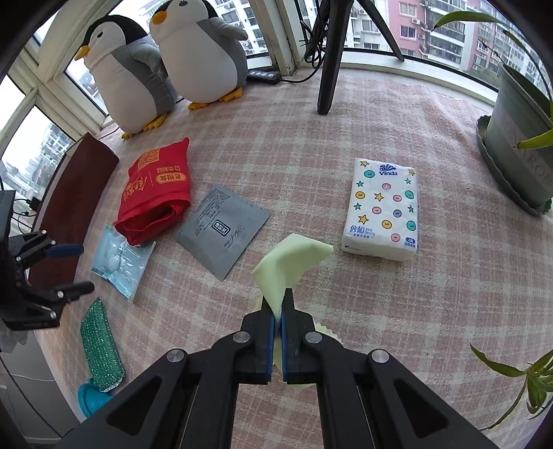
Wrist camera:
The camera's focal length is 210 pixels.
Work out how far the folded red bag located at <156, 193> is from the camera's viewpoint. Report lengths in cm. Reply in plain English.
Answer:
Around 19.2 centimetres.
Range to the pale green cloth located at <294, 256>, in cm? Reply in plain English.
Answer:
The depth is 12.2 centimetres.
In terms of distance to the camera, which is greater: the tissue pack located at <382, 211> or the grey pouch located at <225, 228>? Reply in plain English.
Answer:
The grey pouch is further.
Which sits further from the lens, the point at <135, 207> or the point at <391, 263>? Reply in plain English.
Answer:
the point at <135, 207>
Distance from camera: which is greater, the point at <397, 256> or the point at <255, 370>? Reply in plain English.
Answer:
It would be the point at <397, 256>.
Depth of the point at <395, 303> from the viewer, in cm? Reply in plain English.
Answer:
Maybe 13.7 centimetres.
